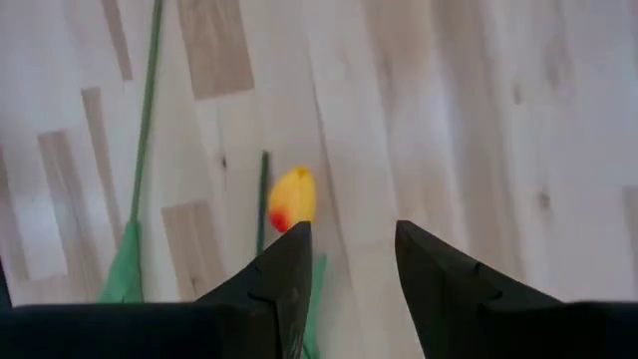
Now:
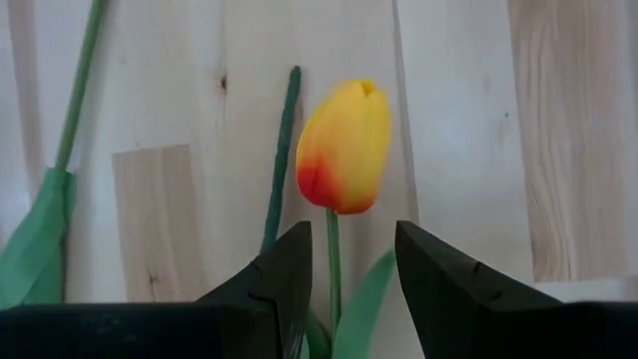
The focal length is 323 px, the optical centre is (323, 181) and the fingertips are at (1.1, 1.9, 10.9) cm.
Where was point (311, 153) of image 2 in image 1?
[276, 210]
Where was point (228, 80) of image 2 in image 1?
[227, 159]
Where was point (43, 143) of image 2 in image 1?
[119, 206]
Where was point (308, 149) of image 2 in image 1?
[274, 207]
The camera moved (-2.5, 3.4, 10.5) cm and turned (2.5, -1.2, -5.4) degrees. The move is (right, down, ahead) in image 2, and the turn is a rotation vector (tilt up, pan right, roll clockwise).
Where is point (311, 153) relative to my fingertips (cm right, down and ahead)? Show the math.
Match in image 1: (276, 210)
Lens distortion: small
With the camera's turn undone = (276, 210) rotated by (-2.5, 1.2, 5.4) degrees = (279, 220)
Parallax in y = 220 - 153 = 67 px
Pixels from centre = 220 - 181 = 39 px
Depth = (focal length * move down - pixels from centre * move ahead) / parallax = (323 * 3.4 - 39 * 10.5) / 67 = (1098.2 - 409.5) / 67 = 688.7 / 67 = 10.3 cm
Right of the camera = (x - centre x) * depth / focal length = (311 - 323) * 10.3 / 323 = -0.4 cm
Down from the camera = (y - centre y) * depth / focal length = (153 - 181) * 10.3 / 323 = -0.9 cm
Offset = (right, down, depth) - fingertips = (-0.4, -0.9, 10.3) - (1.1, 1.9, 10.9) = (-1.5, -2.8, -0.6) cm
Would closing now pinch that exact spot? no
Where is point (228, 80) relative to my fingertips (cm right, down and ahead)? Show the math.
Match in image 1: (227, 159)
Lens distortion: small
With the camera's turn undone = (227, 159) rotated by (-2.5, 1.2, 5.4) degrees = (236, 165)
Parallax in y = 165 - 80 = 85 px
Pixels from centre = 165 - 181 = -16 px
Depth = (focal length * move down - pixels from centre * move ahead) / parallax = (323 * 3.4 - (-16) * 10.5) / 85 = (1098.2 - (-168)) / 85 = 1266.2 / 85 = 14.9 cm
Right of the camera = (x - centre x) * depth / focal length = (228 - 323) * 14.9 / 323 = -4.4 cm
Down from the camera = (y - centre y) * depth / focal length = (80 - 181) * 14.9 / 323 = -4.7 cm
Offset = (right, down, depth) - fingertips = (-4.4, -4.7, 14.9) - (1.1, 1.9, 10.9) = (-5.5, -6.6, 4.0) cm
Would closing now pinch that exact spot? no
